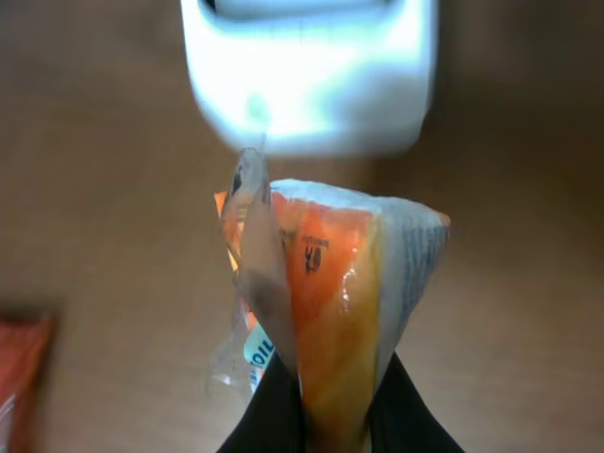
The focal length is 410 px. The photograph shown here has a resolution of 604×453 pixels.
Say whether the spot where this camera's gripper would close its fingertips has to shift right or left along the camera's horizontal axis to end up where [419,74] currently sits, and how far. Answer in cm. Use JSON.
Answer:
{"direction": "right", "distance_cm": 3.3}

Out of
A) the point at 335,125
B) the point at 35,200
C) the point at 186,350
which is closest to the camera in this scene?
the point at 335,125

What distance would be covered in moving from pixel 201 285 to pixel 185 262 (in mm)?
14

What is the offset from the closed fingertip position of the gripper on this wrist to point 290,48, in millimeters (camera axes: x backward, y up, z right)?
(-36, 92, -9)

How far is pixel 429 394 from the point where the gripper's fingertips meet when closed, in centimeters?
10.4

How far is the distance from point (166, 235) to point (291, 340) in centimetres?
15.2

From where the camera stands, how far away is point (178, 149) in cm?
21.2

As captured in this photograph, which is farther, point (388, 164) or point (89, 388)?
point (89, 388)

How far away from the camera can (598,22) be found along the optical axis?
0.571ft

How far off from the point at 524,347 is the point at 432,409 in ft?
0.16

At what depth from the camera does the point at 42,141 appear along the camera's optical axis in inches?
9.02

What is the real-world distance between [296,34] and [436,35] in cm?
9.1

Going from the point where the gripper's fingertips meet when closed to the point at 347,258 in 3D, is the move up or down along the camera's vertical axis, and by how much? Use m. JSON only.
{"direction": "up", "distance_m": 0.029}

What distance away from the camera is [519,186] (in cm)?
17.6

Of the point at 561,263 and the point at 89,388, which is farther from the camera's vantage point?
the point at 89,388

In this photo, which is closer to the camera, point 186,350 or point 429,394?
point 429,394

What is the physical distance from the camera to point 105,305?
21.3cm

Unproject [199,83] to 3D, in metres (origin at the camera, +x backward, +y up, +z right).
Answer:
(-0.145, 0.050, -0.036)

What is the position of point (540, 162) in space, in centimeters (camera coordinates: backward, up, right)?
(-17.5, 2.8, 10.6)

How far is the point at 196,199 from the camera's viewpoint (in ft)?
0.68

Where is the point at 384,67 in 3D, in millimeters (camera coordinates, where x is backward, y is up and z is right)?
(-127, 50, 26)

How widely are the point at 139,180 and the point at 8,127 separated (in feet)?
0.29

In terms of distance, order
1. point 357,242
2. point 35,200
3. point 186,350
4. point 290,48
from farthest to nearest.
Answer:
point 35,200
point 186,350
point 290,48
point 357,242

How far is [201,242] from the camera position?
0.672 ft

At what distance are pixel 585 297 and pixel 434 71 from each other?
0.12 m

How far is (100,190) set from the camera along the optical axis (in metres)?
0.22

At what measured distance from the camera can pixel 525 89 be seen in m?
0.18
